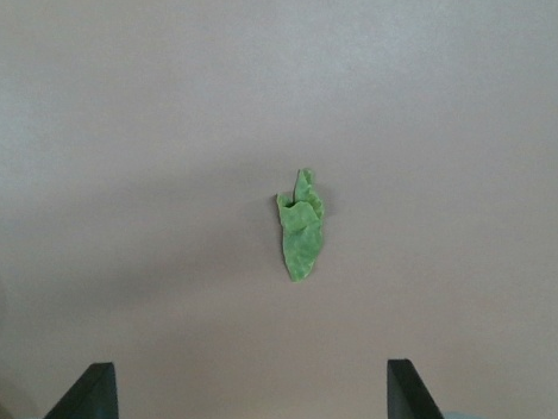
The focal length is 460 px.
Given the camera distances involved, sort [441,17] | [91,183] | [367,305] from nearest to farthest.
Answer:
[441,17], [91,183], [367,305]

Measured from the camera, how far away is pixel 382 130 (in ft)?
1.846

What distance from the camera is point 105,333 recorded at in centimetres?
62.8

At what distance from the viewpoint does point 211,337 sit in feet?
2.062

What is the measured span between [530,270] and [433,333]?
0.152m

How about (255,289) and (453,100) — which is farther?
(255,289)

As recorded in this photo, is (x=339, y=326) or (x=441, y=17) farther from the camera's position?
(x=339, y=326)

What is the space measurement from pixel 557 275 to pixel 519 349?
115 mm

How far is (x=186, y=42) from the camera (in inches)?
21.25

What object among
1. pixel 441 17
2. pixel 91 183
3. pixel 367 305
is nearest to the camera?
pixel 441 17

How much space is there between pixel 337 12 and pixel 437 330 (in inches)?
16.98

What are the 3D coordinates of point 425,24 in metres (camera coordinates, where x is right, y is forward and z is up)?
(0.172, 0.533, 0.218)

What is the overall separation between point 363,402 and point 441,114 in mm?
408

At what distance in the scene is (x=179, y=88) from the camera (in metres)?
0.552

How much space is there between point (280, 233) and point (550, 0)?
1.395ft

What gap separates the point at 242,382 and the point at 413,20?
52.0 centimetres

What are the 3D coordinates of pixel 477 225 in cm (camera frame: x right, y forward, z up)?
(25.6, 59.0, -2.1)

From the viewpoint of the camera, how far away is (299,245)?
0.587 m

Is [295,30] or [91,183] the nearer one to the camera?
[295,30]

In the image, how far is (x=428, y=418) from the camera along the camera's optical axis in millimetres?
115

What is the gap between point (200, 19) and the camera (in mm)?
534

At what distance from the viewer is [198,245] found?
0.599 metres

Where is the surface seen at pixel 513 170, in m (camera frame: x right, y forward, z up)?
(0.296, 0.574, 0.049)
